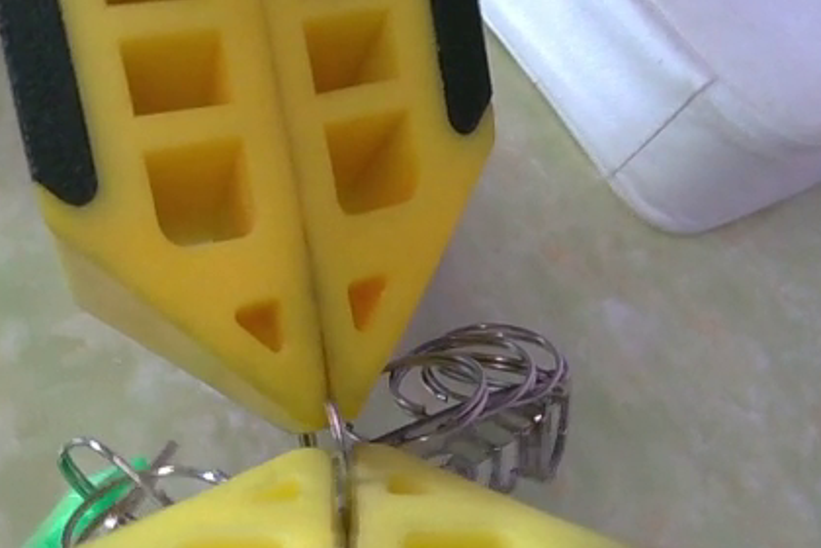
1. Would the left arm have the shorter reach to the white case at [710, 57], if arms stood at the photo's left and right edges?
No.
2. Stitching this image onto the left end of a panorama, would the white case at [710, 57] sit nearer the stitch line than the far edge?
Yes.
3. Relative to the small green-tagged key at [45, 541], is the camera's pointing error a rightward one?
Yes.
